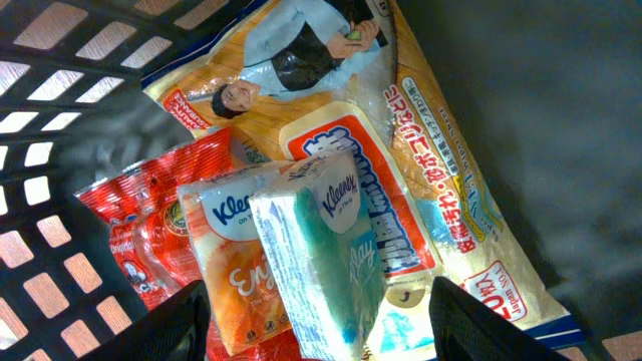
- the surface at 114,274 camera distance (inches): 8.7
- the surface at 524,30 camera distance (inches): 5.9
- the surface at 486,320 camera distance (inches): 2.8
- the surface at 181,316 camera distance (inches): 3.0
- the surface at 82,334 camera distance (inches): 7.8
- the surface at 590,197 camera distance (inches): 6.3
